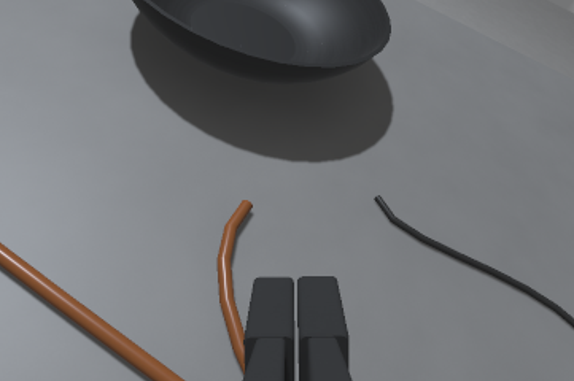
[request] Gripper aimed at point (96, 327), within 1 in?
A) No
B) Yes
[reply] A
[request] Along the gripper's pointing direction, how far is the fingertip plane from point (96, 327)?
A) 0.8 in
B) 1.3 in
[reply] B
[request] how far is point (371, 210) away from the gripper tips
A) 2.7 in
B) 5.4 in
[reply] B
